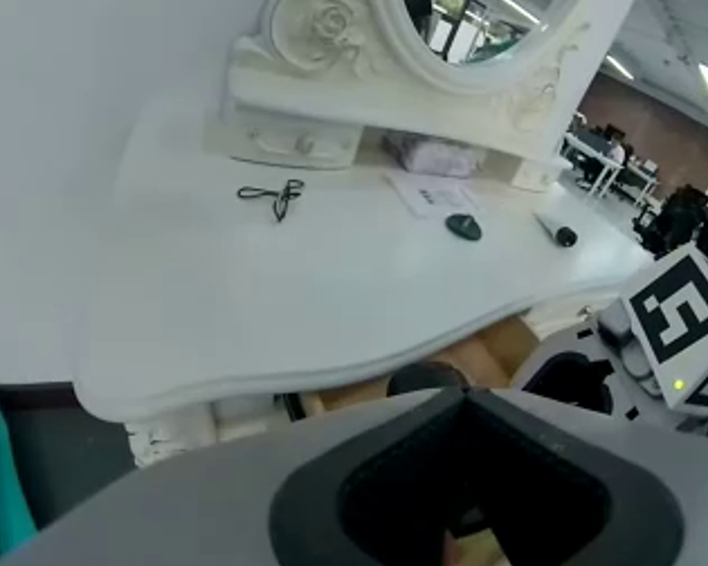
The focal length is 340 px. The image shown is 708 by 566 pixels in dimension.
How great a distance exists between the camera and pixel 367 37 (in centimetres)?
44.2

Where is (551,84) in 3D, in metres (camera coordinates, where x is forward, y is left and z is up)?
(0.601, -0.436, 0.458)

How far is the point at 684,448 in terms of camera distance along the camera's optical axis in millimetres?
52

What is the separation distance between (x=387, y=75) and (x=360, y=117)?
0.153m

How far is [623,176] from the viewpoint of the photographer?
3359 millimetres

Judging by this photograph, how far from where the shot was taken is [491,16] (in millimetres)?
2904

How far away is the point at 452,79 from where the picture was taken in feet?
1.724

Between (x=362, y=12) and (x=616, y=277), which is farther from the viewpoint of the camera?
(x=616, y=277)

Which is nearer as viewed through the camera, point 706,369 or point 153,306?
point 706,369

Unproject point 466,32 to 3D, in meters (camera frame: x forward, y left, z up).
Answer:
(3.110, -1.151, 2.893)

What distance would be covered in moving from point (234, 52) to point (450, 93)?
0.375 metres

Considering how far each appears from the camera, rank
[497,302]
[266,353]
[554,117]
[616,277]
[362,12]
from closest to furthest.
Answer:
1. [266,353]
2. [497,302]
3. [362,12]
4. [616,277]
5. [554,117]

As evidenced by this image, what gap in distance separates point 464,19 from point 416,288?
4.256 meters

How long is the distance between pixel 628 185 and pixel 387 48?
4621 millimetres

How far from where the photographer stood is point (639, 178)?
127.82 inches

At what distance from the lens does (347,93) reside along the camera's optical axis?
49.1 cm

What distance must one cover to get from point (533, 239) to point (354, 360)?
0.389m

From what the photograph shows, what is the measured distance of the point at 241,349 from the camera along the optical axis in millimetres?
250

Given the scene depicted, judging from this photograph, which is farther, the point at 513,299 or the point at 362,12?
the point at 362,12

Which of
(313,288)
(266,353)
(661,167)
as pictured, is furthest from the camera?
(661,167)

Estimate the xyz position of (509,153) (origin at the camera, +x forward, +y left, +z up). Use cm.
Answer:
(57.2, -29.1, 24.9)

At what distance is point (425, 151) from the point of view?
52.5 centimetres

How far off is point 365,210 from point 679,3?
13.437ft
